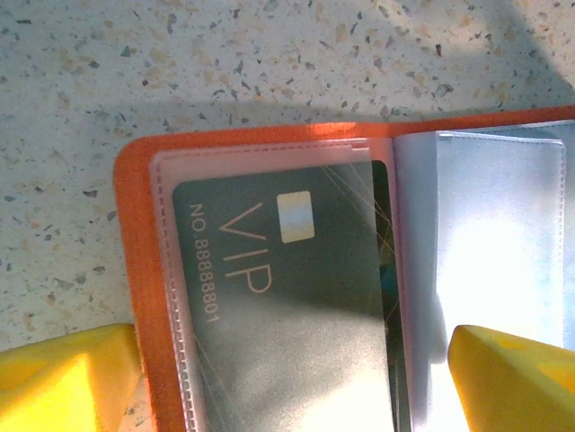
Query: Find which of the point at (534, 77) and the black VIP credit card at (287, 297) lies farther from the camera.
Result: That's the point at (534, 77).
